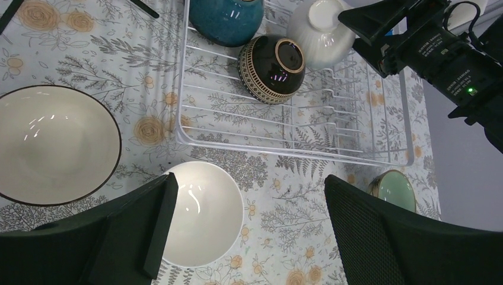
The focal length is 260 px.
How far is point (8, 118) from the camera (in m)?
0.23
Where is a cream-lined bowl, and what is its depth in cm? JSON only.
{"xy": [53, 145], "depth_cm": 28.4}
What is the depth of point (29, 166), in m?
0.27
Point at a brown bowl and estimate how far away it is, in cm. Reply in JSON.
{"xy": [271, 68], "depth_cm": 36.1}
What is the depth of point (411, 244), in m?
0.07
